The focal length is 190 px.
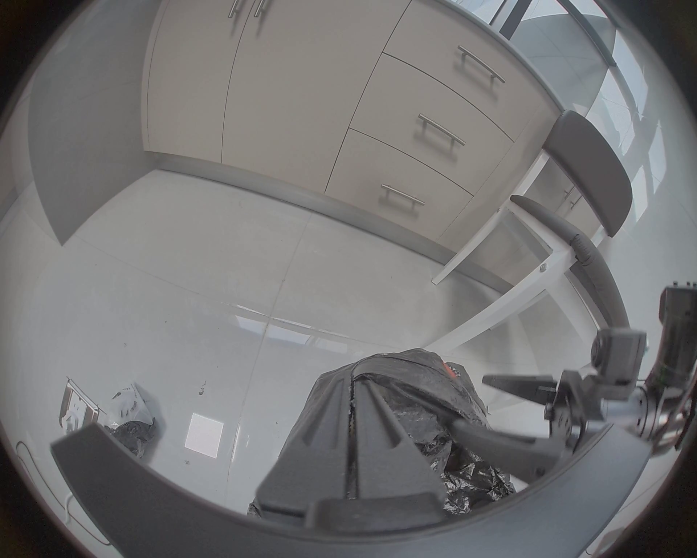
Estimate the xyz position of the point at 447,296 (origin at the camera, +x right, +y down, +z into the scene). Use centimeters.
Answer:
(39.2, 6.9, 68.7)

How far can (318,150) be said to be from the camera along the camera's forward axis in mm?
474

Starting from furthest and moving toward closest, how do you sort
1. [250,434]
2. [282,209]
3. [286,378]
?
[282,209]
[286,378]
[250,434]

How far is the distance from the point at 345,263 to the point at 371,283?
0.100m

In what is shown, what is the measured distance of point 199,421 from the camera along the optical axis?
0.215 m

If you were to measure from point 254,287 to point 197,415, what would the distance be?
0.293 meters

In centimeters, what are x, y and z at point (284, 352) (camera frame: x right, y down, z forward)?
(-13.1, 15.0, 35.6)

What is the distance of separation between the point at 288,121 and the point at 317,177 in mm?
187

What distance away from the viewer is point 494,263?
0.709 m

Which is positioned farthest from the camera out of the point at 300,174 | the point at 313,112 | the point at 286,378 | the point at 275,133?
the point at 300,174

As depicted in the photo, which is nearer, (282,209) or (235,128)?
(235,128)

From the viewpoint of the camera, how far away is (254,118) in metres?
0.396

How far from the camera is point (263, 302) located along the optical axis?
0.403 meters

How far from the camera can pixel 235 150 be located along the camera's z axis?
18.24 inches

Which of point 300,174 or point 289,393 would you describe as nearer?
point 289,393

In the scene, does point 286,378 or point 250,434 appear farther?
point 286,378

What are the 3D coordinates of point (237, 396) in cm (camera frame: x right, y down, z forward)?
(-19.8, 21.0, 27.1)

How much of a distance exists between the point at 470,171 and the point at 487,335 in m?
0.623

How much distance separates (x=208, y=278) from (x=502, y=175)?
89.0 cm

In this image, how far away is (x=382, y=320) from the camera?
502 mm

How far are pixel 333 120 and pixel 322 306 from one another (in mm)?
495

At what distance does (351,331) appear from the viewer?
1.466ft

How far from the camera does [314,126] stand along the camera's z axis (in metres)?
0.422
